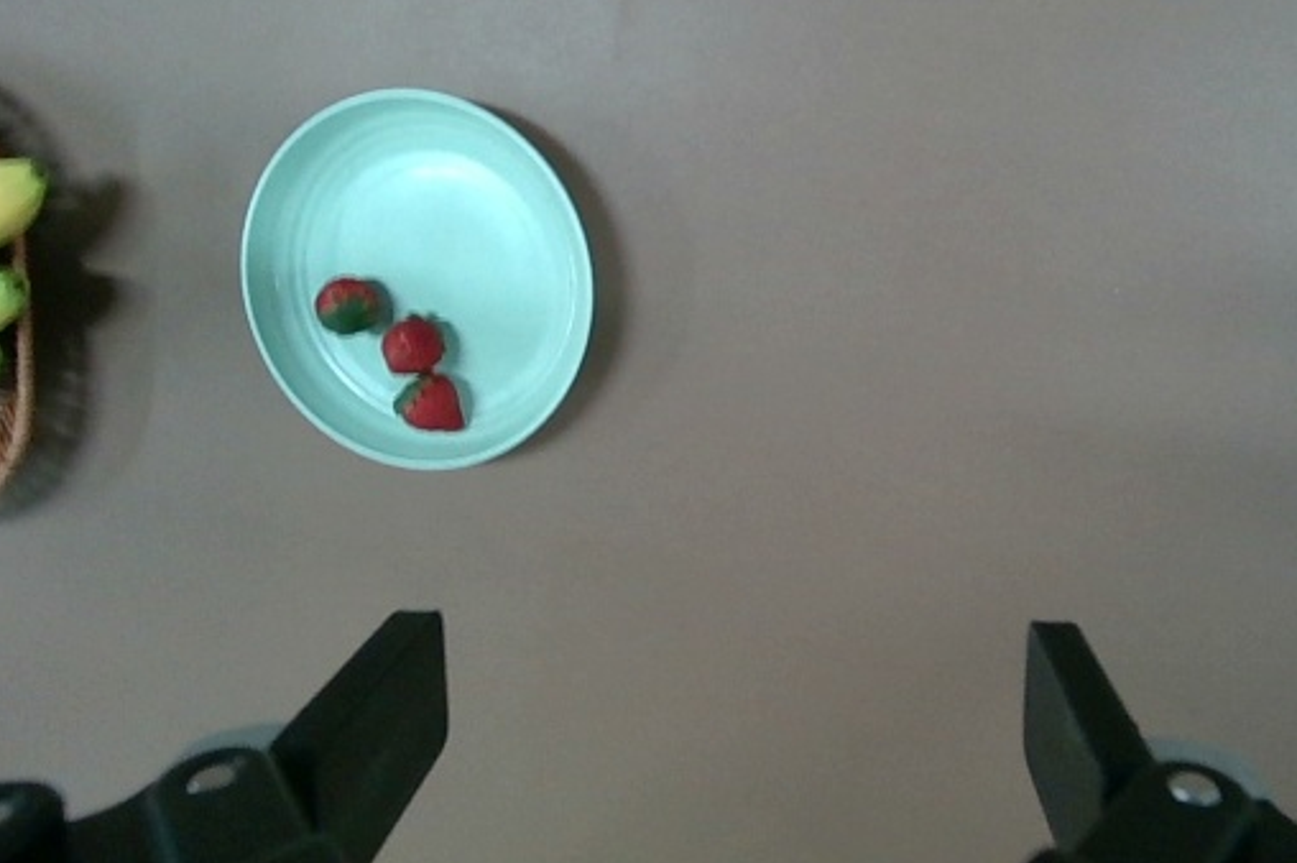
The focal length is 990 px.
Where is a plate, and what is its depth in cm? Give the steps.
Location: (402, 187)
Edge pixels: (416, 90), (416, 468)
Size in pixels = 468 - 90 = 378 px
Actual size ≈ 19.9 cm
Depth = focal length · actual size / size in pixels = 990 · 19.9 / 378 = 52.1 cm
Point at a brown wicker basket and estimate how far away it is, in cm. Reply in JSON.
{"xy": [6, 412], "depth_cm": 57.6}
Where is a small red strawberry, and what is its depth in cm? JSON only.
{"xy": [351, 302], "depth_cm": 51.6}
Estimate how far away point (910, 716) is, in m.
0.529
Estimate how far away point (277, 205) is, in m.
0.524
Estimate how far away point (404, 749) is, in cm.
13.5
